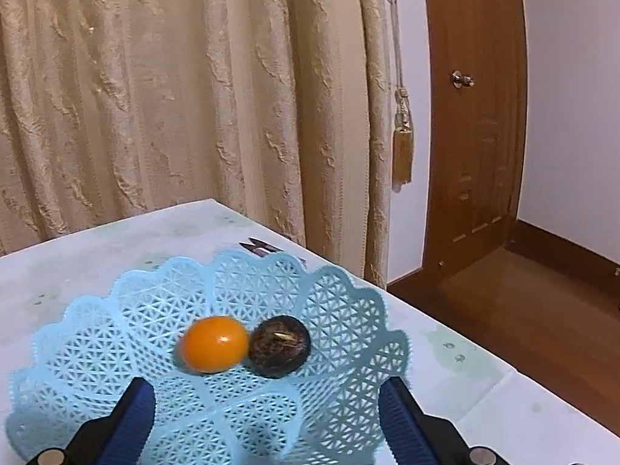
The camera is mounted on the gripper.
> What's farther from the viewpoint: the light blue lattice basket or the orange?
orange
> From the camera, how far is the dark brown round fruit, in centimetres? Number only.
22.4
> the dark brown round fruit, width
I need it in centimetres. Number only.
3.9
